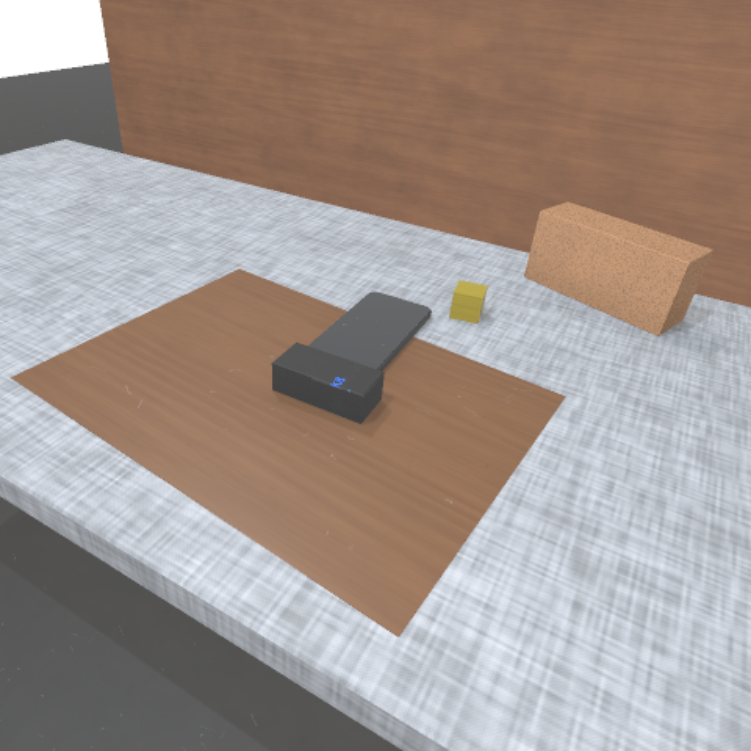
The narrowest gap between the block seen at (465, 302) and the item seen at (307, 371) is 6.1 inches.
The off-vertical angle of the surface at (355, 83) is 0°.
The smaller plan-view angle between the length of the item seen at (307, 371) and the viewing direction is 68°.
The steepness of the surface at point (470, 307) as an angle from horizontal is 90°.
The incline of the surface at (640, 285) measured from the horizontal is 90°.
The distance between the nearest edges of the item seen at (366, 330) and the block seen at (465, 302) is 0.7 inches.
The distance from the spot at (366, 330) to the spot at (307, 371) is 4.3 inches.
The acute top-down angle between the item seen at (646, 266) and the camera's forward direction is 46°.
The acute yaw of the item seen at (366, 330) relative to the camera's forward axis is 23°.
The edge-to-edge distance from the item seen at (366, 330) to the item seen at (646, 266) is 5.9 inches.
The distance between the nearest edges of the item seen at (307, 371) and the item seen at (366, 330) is 0.3 inches.
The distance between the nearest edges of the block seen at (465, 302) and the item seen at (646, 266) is 3.9 inches.
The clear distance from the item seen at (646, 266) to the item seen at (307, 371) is 11.1 inches.
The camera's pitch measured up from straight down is 55°.
